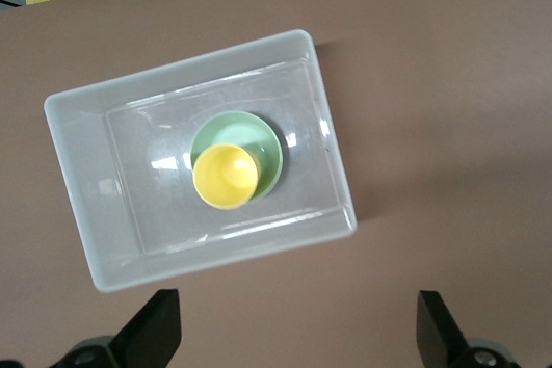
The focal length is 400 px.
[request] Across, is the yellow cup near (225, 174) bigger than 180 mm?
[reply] No
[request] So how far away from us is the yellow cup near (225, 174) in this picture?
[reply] 507 mm
